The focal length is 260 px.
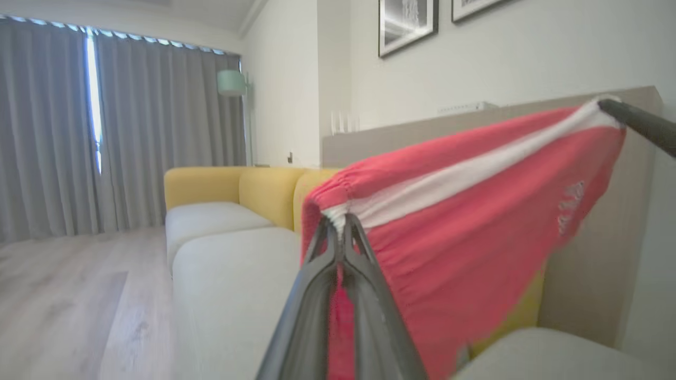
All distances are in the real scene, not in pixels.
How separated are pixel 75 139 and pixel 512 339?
363.5 centimetres

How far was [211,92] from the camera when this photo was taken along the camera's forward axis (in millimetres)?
3098

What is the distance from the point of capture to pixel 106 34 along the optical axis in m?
2.485

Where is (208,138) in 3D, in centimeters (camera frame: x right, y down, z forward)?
(-158.0, -76.8, 313.2)

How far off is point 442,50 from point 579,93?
644 millimetres

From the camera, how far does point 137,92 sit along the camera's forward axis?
2687 mm

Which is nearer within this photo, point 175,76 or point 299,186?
point 299,186

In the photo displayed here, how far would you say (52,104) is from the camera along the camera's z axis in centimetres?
231.3

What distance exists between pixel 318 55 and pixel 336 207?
1905 mm

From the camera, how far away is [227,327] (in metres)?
0.562

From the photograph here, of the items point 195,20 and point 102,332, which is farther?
point 195,20

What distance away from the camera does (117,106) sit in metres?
2.608

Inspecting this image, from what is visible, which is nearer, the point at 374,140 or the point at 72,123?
the point at 374,140

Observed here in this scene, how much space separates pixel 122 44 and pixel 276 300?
11.182ft

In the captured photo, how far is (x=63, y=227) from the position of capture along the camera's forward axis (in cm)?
244.3

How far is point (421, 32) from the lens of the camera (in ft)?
4.319

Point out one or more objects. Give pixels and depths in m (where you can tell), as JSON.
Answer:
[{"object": "sofa", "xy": [226, 274], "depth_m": 0.809}, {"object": "white waistband", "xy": [475, 176], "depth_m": 0.137}, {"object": "garment", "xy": [464, 237]}]

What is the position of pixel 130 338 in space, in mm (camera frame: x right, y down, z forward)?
(-860, 571, 1029)
